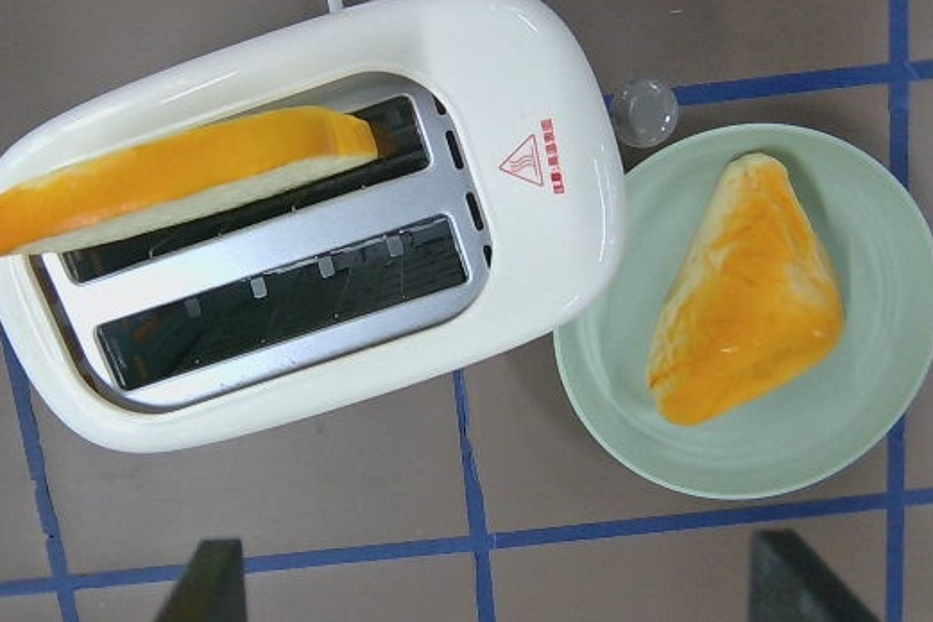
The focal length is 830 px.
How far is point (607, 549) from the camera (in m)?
0.478
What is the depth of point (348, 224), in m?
0.283
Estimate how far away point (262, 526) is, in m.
0.479
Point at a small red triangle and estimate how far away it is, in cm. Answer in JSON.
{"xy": [523, 162], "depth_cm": 27.2}
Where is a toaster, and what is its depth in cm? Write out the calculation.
Pixel: (133, 314)
Endpoints: (2, 323), (607, 117)
Apparent span = √((607 − 2)² + (323 − 117)²) = 639 px
Real span ≈ 21.7 cm
Distance from the camera = focal length × real span / apparent span = 830 × 21.7 / 639 = 28.2 cm
